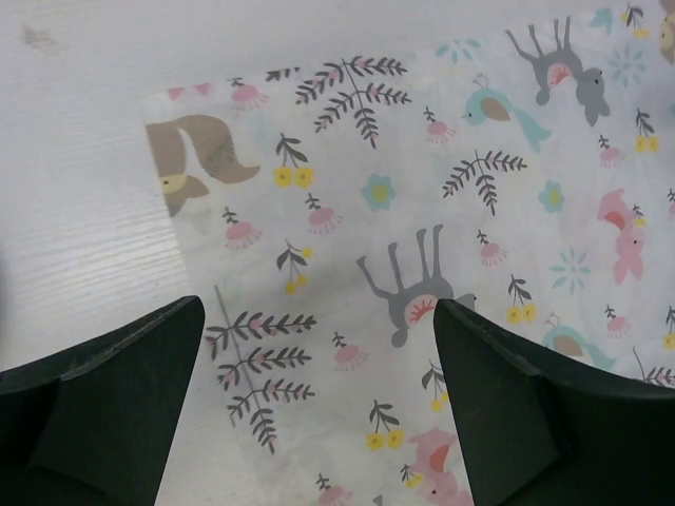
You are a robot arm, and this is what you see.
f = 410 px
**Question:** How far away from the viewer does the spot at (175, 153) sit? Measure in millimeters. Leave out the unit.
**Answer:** 269

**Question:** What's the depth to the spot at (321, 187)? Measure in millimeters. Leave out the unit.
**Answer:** 288

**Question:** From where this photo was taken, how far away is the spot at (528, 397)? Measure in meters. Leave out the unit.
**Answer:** 0.079

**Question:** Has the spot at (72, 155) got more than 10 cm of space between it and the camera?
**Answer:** yes

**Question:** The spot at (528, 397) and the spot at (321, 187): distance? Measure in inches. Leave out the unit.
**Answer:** 8.9

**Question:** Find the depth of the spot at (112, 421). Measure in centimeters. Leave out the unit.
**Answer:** 9.1

